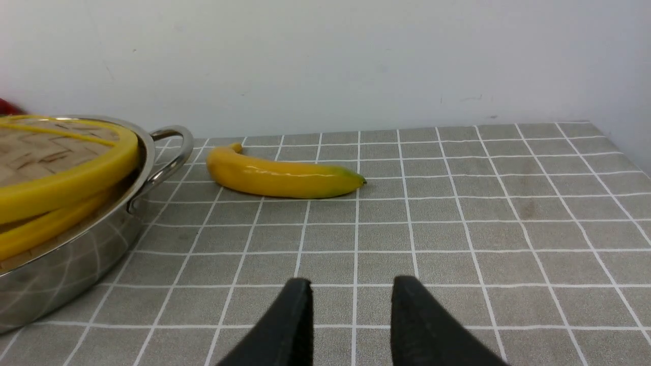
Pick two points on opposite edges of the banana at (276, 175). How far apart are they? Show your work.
Real span ≈ 16.0 cm
Opposite edges: (206, 160), (349, 192)
Span in pixels = √((349 - 206)² + (192 - 160)²) = 147 px
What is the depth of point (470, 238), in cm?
39.1
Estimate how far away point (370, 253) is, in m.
0.381
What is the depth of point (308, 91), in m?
0.566
